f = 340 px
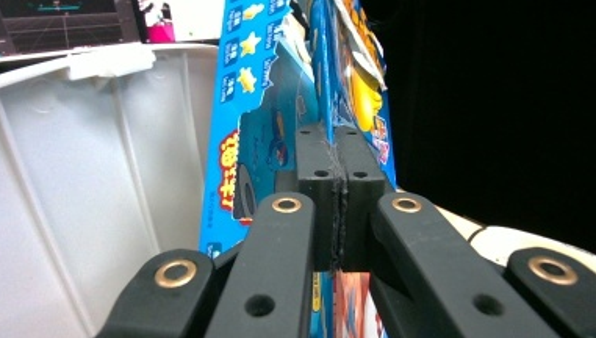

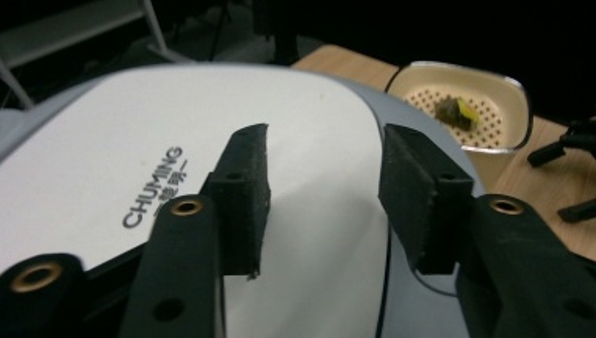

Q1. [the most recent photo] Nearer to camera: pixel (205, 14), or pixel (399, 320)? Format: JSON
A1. {"answer": "pixel (399, 320)"}

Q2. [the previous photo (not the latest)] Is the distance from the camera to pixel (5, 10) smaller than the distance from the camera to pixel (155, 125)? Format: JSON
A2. {"answer": false}

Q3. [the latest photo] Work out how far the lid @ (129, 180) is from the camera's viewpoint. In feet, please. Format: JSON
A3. {"answer_ft": 0.4}

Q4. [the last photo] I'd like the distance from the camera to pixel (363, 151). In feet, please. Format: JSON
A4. {"answer_ft": 0.4}

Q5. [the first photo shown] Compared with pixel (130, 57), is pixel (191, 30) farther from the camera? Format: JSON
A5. {"answer": true}

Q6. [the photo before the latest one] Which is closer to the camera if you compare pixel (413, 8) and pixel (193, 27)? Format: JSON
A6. {"answer": "pixel (413, 8)"}

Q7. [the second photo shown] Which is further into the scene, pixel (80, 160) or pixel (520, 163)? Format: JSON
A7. {"answer": "pixel (520, 163)"}

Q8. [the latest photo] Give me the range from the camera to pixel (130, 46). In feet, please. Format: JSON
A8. {"answer_ft": 7.0}

